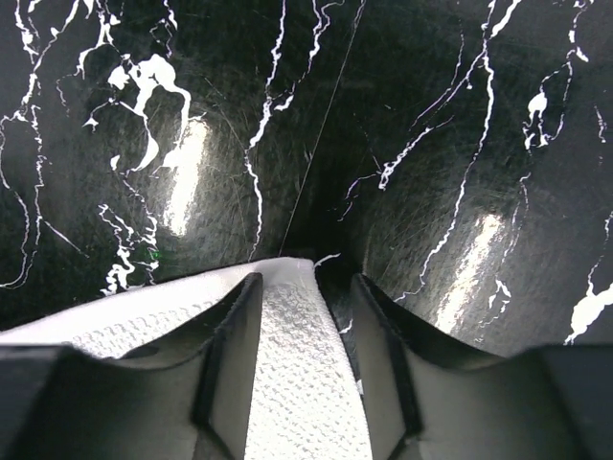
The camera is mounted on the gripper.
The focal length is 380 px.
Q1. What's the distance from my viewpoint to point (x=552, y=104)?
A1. Roughly 5.1 in.

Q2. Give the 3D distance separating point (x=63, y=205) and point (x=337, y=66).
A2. About 4.7 in, straight-line.

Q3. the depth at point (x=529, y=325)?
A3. Its depth is about 6.1 in.

